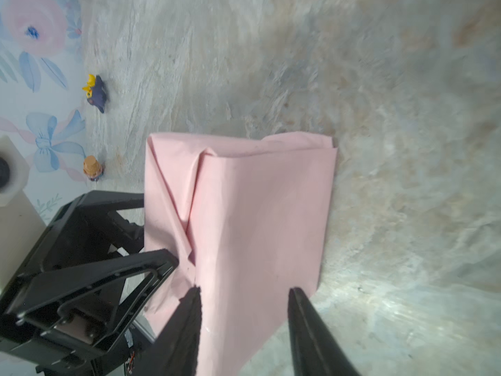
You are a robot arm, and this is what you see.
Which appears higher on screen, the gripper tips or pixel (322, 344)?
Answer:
The gripper tips are higher in the photo.
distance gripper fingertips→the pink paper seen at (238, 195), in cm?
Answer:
Close to 4.7 cm.
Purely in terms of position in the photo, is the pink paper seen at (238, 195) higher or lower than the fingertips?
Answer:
The pink paper seen at (238, 195) is higher in the photo.
